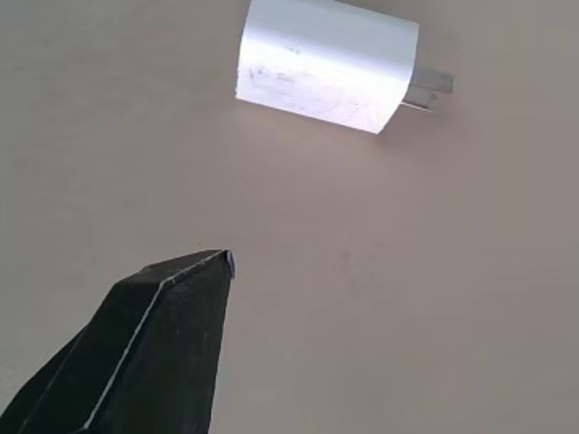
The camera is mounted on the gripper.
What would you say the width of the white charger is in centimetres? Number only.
3.4
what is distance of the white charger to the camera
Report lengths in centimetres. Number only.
17.1
